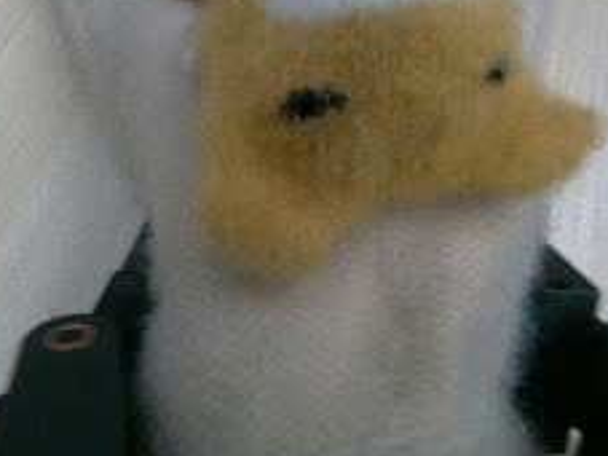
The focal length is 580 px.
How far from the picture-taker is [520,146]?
6.7cm

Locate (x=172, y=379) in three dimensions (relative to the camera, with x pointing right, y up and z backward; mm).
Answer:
(-16, -18, -71)

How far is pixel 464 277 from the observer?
7.0 centimetres

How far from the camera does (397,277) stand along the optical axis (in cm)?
6.9

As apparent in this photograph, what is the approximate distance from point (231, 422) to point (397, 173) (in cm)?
3.5

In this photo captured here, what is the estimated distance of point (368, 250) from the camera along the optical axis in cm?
6.9

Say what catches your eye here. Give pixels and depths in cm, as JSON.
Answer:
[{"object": "cream glove", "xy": [338, 414], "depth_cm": 6.8}]

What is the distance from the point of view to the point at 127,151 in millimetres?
117

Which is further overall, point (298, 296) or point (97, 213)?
point (97, 213)

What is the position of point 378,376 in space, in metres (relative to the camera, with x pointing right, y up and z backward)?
(0.009, -0.017, -0.069)

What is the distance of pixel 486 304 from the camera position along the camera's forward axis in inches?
2.81

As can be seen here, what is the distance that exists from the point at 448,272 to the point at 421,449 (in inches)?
0.81

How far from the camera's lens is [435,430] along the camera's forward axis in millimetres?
70

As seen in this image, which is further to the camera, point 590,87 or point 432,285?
point 590,87

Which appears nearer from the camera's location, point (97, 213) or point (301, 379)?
point (301, 379)

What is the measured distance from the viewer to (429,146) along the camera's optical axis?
6.5 cm
